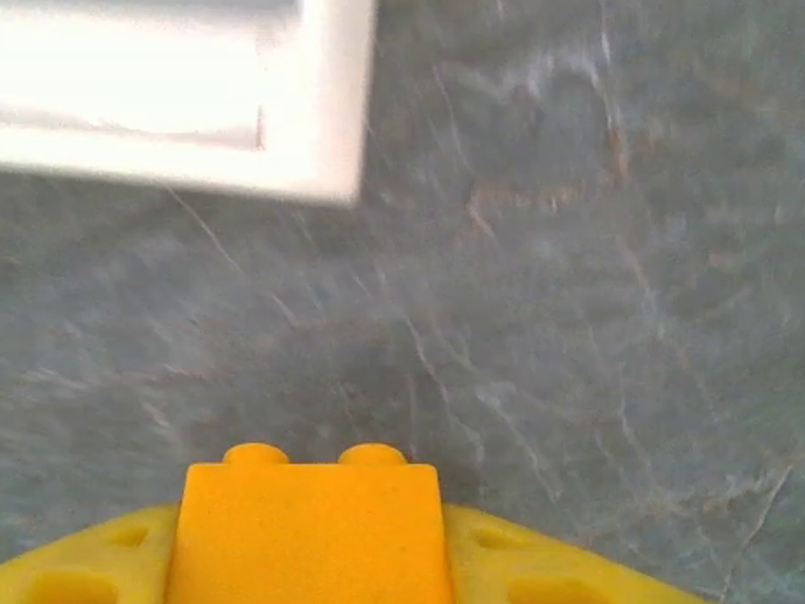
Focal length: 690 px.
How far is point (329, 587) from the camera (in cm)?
7.0
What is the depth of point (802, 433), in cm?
12.7
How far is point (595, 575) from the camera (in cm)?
7.0
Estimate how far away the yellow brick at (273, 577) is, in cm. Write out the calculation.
Physical size ≈ 2.9 cm
Edge pixels: (170, 577), (450, 577)
Size in the image = 450 - 170 = 280 px
Distance from the camera = focal length * physical size / size in the image = 690 * 2.9 / 280 = 7.1 cm
